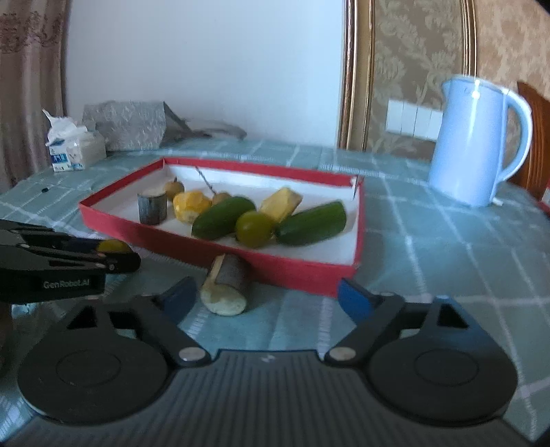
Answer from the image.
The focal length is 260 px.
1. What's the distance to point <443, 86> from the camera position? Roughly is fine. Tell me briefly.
Approximately 15 inches.
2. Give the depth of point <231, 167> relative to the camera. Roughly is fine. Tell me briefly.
That's 15 inches.
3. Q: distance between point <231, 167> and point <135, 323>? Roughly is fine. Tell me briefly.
Around 13 inches.
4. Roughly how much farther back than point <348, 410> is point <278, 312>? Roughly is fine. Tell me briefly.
That's about 6 inches.
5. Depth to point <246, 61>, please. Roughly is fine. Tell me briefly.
Point <246, 61> sits about 27 inches away.
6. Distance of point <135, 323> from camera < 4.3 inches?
yes
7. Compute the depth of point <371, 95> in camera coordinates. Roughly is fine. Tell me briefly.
I'd say 23 inches.
